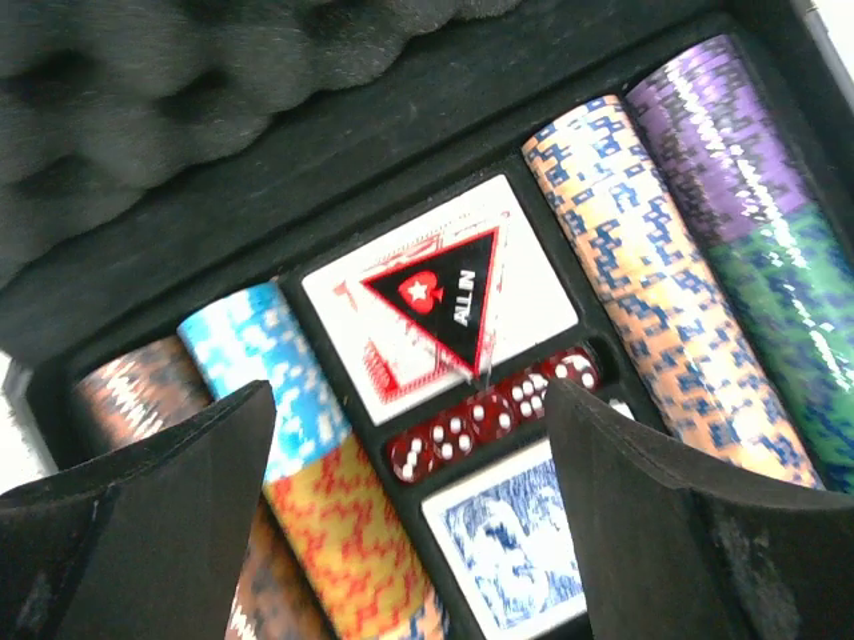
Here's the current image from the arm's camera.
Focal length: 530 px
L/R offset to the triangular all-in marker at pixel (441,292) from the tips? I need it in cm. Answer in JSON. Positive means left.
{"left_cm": -1.1}
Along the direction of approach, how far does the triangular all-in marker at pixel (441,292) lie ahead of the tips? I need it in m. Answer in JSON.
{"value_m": 0.057}
